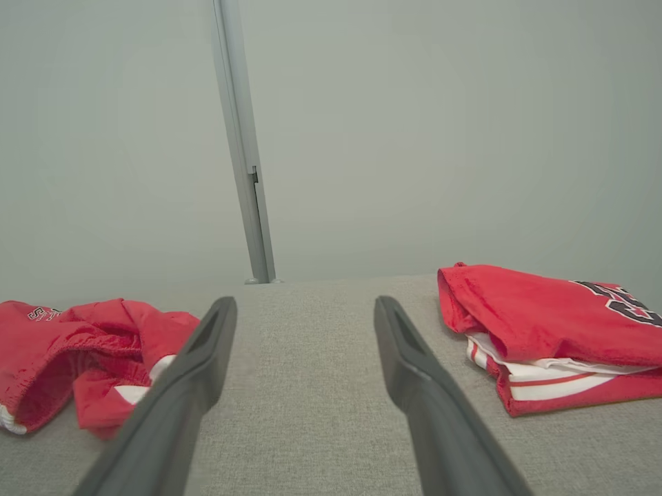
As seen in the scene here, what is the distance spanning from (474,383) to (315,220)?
0.535 meters

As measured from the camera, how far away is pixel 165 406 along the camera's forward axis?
6.3 centimetres

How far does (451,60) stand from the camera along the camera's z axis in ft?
2.129

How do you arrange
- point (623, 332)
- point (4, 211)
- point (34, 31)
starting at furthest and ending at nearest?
1. point (4, 211)
2. point (34, 31)
3. point (623, 332)

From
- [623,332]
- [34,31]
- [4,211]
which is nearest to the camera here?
[623,332]

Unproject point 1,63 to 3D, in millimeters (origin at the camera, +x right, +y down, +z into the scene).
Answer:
(-667, -379, 635)

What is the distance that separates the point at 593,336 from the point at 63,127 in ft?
3.062

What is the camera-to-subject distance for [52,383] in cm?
23.7

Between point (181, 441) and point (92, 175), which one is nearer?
point (181, 441)

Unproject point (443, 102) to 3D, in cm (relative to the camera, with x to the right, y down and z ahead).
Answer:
(20.5, -26.8, 67.4)

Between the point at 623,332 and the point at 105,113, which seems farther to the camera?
the point at 105,113

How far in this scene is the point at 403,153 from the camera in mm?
706

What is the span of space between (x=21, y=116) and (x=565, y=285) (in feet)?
3.283

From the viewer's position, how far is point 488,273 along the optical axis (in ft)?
1.239

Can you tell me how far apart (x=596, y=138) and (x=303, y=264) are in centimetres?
62.2

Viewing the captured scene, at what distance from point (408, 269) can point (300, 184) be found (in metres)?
0.309

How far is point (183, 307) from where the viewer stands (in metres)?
0.416

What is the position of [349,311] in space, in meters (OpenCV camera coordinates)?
(0.021, 0.073, 0.391)

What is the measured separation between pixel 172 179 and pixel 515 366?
720 millimetres

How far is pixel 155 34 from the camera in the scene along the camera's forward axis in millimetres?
639

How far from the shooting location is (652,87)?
653 mm

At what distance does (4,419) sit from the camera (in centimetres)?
21.1
